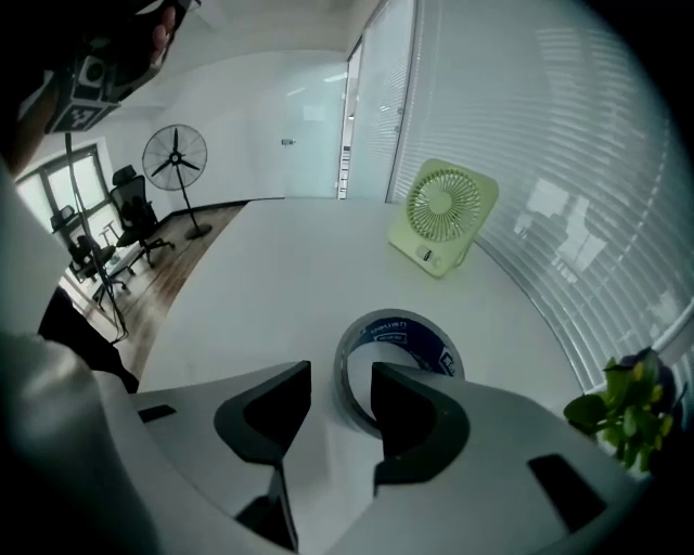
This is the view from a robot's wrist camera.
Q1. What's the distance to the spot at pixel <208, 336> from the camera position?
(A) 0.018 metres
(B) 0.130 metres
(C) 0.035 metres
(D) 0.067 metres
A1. (B)

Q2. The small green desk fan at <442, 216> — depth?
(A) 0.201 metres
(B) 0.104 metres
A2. (A)

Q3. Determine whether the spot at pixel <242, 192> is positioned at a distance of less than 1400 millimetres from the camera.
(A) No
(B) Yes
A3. (A)

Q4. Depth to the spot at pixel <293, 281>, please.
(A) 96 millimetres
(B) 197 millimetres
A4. (B)

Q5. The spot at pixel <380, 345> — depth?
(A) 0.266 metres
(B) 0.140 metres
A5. (B)

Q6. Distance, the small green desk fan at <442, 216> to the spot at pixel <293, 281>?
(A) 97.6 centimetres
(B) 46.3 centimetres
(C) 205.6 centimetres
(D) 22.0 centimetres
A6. (D)

